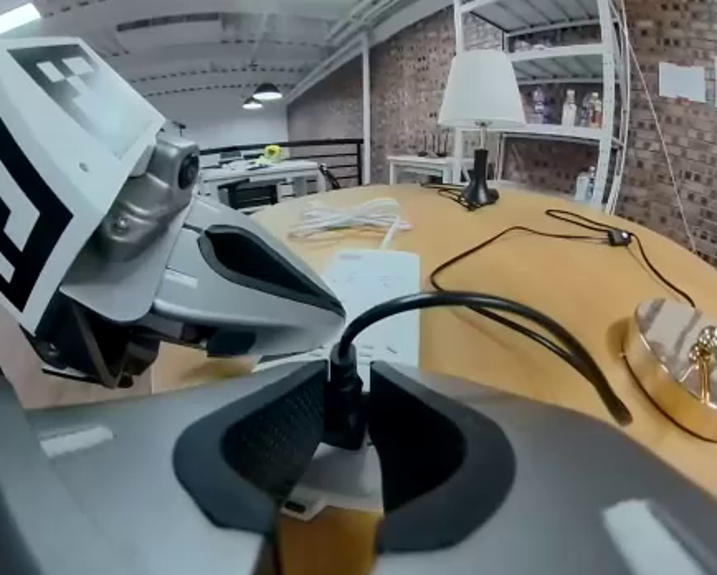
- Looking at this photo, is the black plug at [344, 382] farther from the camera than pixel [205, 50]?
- nope
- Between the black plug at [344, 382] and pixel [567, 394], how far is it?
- 143 millimetres
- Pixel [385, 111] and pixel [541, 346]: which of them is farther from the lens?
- pixel [385, 111]
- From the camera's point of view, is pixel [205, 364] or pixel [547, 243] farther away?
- pixel [547, 243]
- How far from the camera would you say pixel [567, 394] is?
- 130 millimetres
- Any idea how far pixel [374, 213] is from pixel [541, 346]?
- 304 millimetres
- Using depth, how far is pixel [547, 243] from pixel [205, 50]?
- 4709 millimetres
